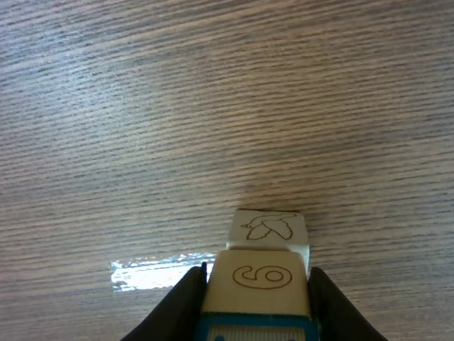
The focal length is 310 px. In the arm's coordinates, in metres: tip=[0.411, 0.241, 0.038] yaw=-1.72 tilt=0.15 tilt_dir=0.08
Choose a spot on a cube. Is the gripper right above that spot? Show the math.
Cube: pixel (265, 230)
Where the gripper would land: (256, 282)
Gap right in the picture ≈ 0.002 m
Gap up in the picture ≈ 0.001 m
Picture right, in the arm's axes = (cos(yaw), sin(yaw)) = (cos(-1.72), sin(-1.72)) = (-0.149, -0.989)
Picture up, in the arm's axes = (-sin(yaw), cos(yaw)) = (0.989, -0.149)
Move = gap right * picture right + gap up * picture up = 0.002 * (-0.149, -0.989) + 0.001 * (0.989, -0.149) = (0.001, -0.002) m
Target = tip + move = (0.411, 0.241) + (0.001, -0.002) = (0.412, 0.239) m
Distance to move = sqrt(0.001^2 + (-0.002)^2) = 0.002 m
Lined up (within 0.02 m)? 0.002 < 0.02, so yes
